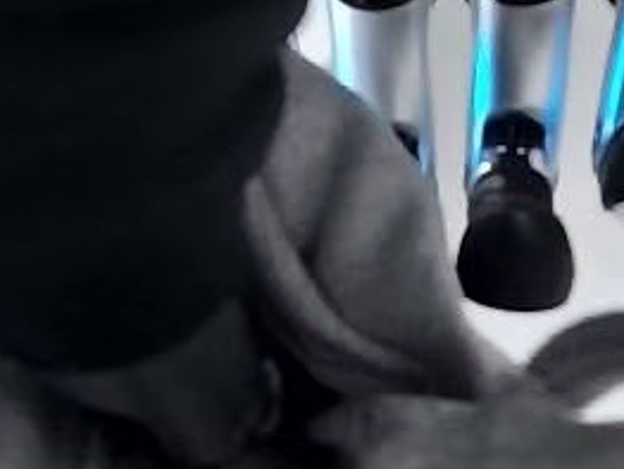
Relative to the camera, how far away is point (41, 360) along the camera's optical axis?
8.2 cm

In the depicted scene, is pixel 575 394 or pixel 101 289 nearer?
pixel 101 289

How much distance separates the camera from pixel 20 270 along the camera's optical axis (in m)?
0.075

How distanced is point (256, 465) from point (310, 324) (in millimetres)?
23

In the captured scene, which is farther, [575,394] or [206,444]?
[575,394]

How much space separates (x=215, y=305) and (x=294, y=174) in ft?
0.118

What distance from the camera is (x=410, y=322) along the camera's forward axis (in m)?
0.114

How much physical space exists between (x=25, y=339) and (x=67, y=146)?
2.2cm

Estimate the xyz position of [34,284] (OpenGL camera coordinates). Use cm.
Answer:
(-2.6, -0.5, -7.6)

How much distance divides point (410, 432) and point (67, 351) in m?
0.038

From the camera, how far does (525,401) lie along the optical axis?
0.279ft

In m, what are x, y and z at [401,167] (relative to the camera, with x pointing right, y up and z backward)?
(0.015, 0.011, -0.121)

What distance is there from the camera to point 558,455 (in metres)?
0.077

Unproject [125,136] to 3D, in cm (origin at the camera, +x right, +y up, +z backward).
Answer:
(-1.6, 0.8, -7.0)

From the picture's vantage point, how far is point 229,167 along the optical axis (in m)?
0.076

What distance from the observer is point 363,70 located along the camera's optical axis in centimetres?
15.5

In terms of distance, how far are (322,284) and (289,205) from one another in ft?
0.043

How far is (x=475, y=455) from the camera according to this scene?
81 mm

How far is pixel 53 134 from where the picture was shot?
0.224 ft
